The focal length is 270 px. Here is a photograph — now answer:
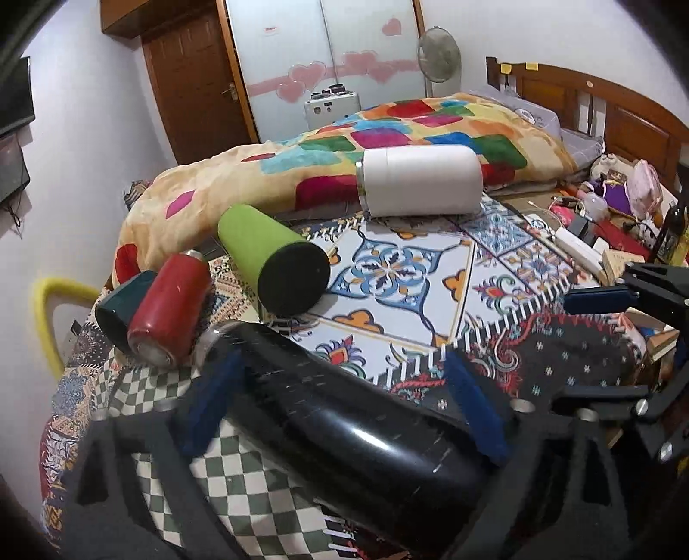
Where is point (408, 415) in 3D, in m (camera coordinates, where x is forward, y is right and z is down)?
(0.087, 0.023, 0.051)

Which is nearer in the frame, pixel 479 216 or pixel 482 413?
pixel 482 413

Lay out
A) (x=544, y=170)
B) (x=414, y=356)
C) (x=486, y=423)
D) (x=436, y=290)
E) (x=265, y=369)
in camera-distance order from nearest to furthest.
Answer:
1. (x=486, y=423)
2. (x=265, y=369)
3. (x=414, y=356)
4. (x=436, y=290)
5. (x=544, y=170)

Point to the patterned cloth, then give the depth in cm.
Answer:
[409,275], 23.4 cm

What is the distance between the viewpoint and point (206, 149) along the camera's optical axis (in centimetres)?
218.4

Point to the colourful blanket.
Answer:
(387, 142)

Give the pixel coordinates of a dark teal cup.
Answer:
(116, 310)

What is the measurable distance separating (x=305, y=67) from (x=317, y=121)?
0.57 meters

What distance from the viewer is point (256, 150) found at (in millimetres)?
882

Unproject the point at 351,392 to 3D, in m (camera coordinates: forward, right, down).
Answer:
(0.098, 0.002, 0.046)

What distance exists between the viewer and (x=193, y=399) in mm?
70

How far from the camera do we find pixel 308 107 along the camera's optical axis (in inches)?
57.40

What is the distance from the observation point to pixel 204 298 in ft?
0.79

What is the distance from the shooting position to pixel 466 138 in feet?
2.20

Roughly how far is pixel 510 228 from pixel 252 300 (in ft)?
0.96

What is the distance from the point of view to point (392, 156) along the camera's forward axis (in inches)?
10.34

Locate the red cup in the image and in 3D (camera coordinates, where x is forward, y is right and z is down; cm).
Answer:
(172, 306), at (19.3, -14.9, 2.5)

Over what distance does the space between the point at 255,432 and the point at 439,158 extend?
0.931 ft

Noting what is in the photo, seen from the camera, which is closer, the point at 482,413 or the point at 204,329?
the point at 482,413

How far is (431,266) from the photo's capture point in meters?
0.24

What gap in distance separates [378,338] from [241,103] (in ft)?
6.78

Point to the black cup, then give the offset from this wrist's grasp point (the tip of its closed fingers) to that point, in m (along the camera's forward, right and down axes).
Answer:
[344,413], offset (-0.042, 0.000, 0.015)
